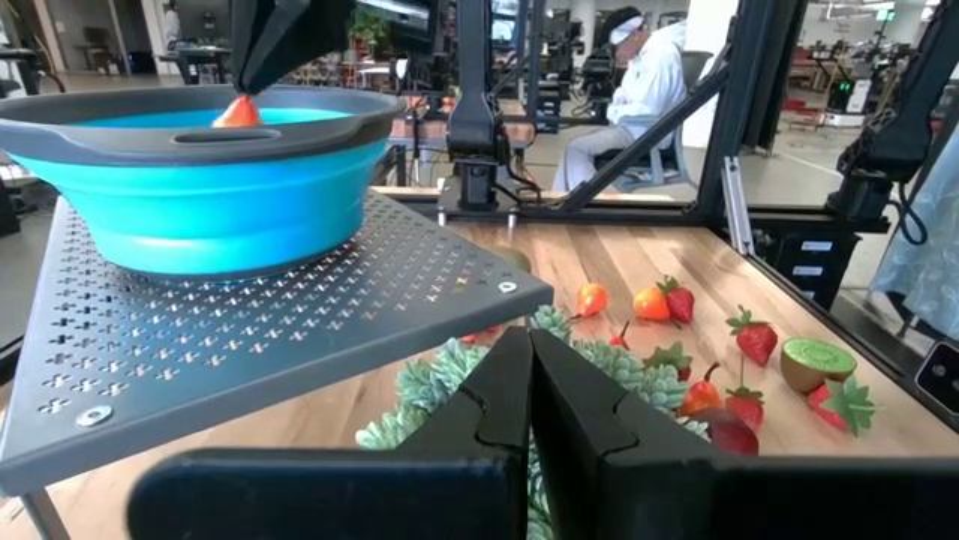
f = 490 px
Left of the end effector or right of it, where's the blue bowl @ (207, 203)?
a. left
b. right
a

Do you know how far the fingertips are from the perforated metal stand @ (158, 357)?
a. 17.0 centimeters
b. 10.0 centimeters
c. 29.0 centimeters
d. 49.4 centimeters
a

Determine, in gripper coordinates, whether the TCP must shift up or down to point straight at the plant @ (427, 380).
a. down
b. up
a

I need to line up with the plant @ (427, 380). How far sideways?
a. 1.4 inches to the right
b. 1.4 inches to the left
b

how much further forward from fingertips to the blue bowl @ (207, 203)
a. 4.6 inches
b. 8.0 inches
a

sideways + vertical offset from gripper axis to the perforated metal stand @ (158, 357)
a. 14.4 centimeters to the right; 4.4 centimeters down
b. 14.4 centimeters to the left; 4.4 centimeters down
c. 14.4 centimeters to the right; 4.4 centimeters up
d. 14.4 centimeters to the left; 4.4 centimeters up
b

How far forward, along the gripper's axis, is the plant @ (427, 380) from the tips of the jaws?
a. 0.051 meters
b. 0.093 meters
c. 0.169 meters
b

